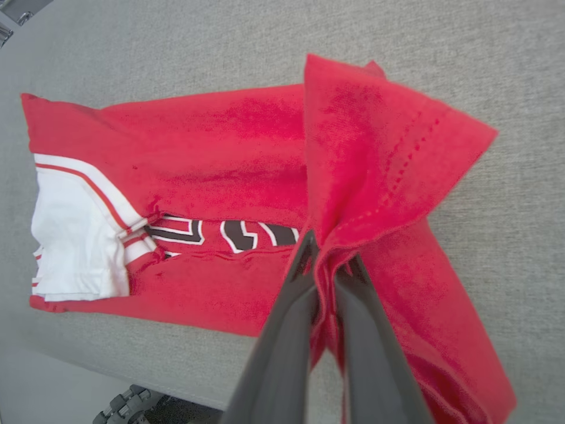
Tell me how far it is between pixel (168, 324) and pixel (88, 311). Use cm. 8.7
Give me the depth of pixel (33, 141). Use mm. 267
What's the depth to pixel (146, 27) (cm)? 27.1
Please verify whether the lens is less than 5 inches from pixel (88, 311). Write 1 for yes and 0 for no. 0
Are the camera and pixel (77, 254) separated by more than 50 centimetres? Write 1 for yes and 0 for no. 0
